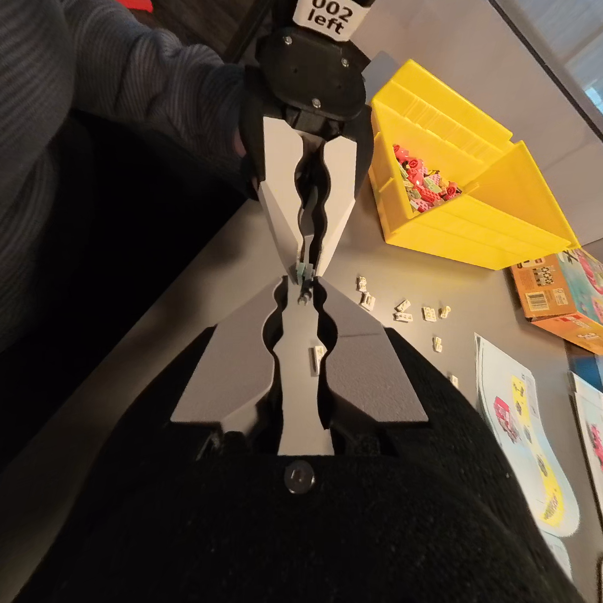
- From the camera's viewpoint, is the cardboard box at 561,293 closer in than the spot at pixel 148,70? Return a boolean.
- False
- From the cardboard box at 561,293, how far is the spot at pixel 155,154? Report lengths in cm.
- Somewhere around 59.6 cm.
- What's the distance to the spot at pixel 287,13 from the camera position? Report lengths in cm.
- 15.4 cm, roughly.
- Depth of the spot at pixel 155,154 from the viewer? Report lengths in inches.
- Close to 10.9 in.
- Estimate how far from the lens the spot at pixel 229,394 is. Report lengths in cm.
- It's about 7.1 cm away.
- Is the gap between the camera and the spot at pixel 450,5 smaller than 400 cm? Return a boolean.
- True
